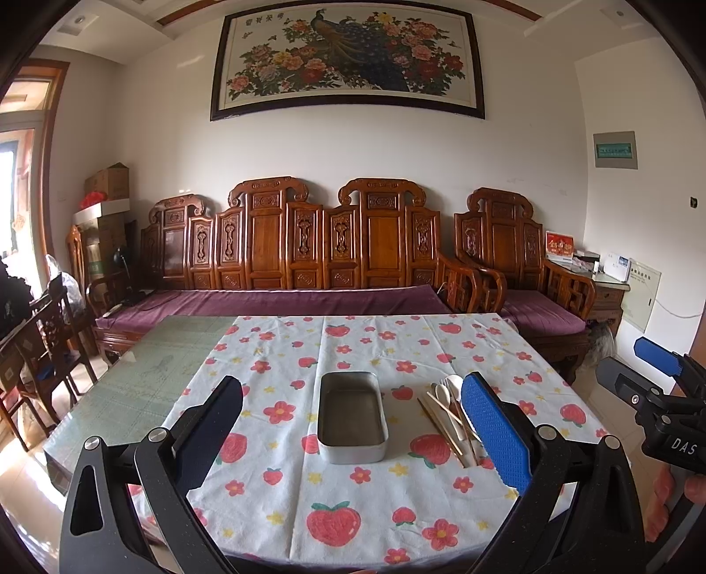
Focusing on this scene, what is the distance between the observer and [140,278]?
155.8 cm

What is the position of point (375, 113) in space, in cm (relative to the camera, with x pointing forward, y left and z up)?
(138.2, -13.9, 114.8)

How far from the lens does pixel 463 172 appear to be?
150.2cm

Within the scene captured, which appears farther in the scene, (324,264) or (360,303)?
(324,264)

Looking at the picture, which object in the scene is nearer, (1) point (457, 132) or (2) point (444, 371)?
(2) point (444, 371)

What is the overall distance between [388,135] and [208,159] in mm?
1191

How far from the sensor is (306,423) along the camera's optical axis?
0.51 meters

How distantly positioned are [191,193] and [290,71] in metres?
1.06

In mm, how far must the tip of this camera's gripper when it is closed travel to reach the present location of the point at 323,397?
463

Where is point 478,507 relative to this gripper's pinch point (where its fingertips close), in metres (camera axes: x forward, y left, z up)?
(0.177, -0.203, -0.299)

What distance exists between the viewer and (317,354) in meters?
0.75

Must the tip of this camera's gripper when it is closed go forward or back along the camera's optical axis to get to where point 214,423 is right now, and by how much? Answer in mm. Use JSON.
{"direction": "back", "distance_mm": 47}

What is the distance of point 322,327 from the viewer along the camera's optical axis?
907mm

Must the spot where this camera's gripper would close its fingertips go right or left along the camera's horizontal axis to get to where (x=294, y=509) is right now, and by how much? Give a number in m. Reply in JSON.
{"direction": "left", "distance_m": 0.091}

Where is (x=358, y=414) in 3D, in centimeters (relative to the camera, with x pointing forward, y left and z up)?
(53.6, -1.2, -24.0)

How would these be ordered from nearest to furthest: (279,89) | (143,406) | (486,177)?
1. (143,406)
2. (279,89)
3. (486,177)

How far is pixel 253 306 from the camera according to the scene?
134.2 cm

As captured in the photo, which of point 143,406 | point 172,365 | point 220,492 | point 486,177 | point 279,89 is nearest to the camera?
point 220,492

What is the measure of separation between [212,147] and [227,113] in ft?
0.83

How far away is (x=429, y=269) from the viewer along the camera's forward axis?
159.5 centimetres

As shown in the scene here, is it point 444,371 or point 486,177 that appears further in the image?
point 486,177

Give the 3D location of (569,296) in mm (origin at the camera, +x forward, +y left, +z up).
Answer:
(1262, -1317, 24)

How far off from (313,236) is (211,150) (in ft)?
3.14

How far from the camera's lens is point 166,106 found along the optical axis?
4.154ft

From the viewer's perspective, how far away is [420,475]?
0.39m

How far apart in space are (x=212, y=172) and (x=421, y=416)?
182.0 centimetres

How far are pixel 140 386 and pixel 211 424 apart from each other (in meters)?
0.74
